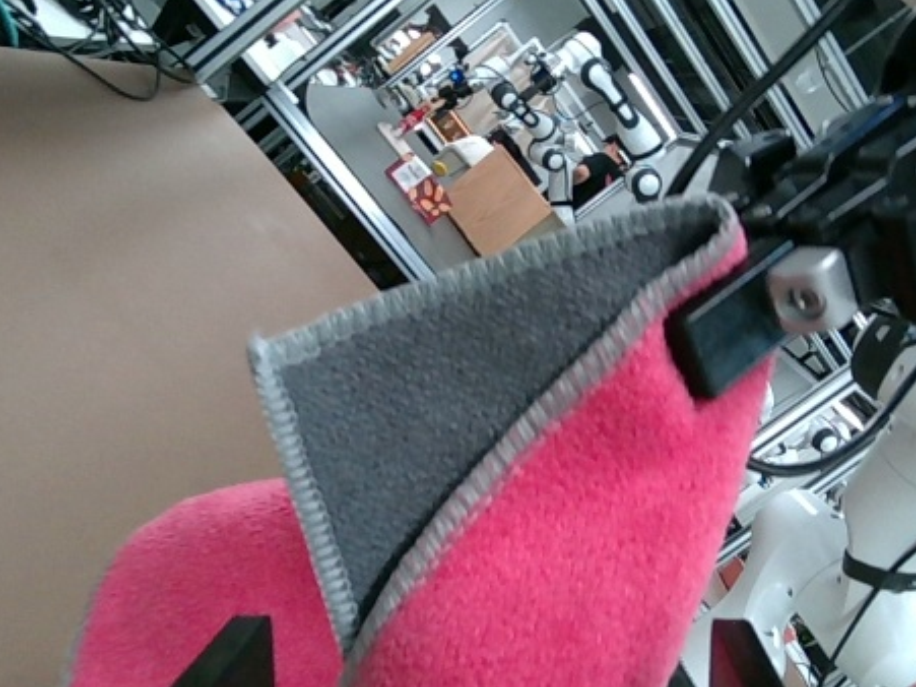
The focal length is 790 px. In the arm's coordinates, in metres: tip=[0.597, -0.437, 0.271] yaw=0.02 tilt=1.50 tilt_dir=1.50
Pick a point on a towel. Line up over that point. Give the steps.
Towel: at (541, 513)
Going straight down, the gripper lands at: (495, 637)
Gap right in the picture ≈ -0.020 m, ignoring height (the point only appears right of the landing spot because of the viewpoint)
Gap up in the picture ≈ -0.011 m, ignoring height (the point only appears above the landing spot because of the viewpoint)
Picture right, in the arm's axes = (cos(yaw), sin(yaw)) = (cos(0.02), sin(0.02)) = (1.000, 0.020)
Picture up, in the arm's axes = (-sin(yaw), cos(yaw)) = (-0.020, 1.000)
Move = gap right × picture right + gap up × picture up = -0.020 × (1.000, 0.020) + (-0.011) × (-0.020, 1.000) = (-0.020, -0.011) m
Goal = tip + move = (0.597, -0.437) + (-0.020, -0.011) = (0.577, -0.448) m
Distance to move = √((-0.020)² + (-0.011)²) = 0.023 m
Lined up already (within 0.02 m)? 0.023 ≥ 0.02, so no
